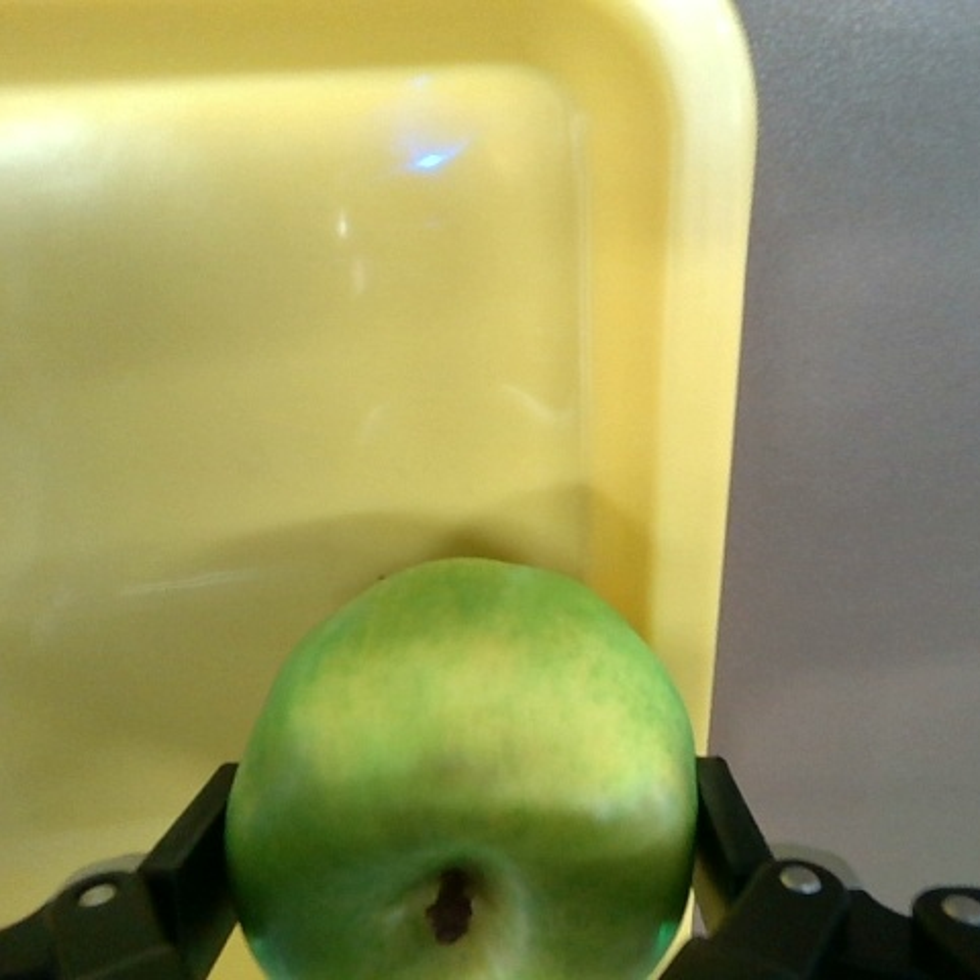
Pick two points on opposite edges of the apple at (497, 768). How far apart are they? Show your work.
Real size: about 7.1 cm
Opposite edges: (239, 768), (693, 768)
Apparent size = 693 - 239 = 454 px
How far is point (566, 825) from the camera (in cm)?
11.2
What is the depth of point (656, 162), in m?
0.125
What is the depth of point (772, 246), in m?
0.157
